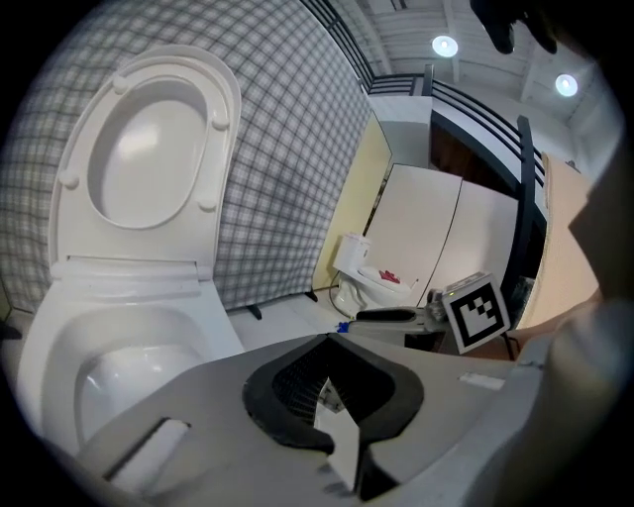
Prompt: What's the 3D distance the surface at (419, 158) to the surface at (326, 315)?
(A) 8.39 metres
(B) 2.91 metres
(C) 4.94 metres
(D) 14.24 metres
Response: (B) 2.91 metres

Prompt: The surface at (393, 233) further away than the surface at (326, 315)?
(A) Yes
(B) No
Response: (A) Yes

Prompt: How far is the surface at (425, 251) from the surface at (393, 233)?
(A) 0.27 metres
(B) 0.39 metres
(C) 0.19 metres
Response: (B) 0.39 metres

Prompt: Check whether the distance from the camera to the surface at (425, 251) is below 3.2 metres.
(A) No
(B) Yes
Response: (B) Yes

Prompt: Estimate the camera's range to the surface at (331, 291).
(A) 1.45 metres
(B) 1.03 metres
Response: (A) 1.45 metres

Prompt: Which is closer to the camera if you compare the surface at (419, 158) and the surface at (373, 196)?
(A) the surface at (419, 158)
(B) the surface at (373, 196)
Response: (B) the surface at (373, 196)

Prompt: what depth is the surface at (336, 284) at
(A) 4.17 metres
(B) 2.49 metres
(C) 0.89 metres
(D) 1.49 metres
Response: (D) 1.49 metres

